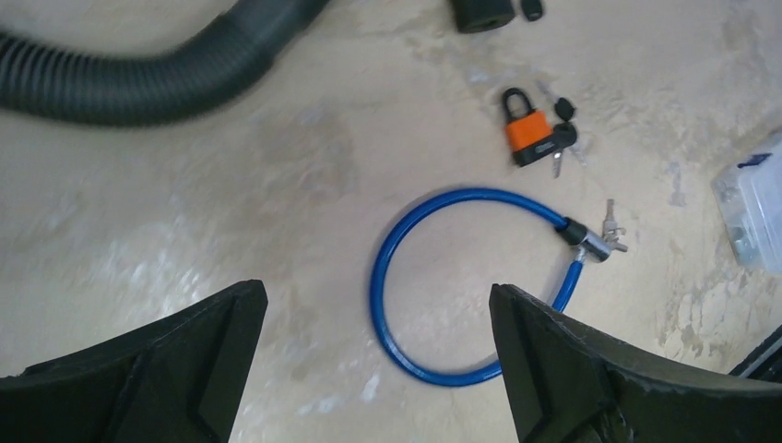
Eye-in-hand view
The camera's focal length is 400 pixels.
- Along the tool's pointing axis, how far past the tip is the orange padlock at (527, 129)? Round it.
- 23 centimetres
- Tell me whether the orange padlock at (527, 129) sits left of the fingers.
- no
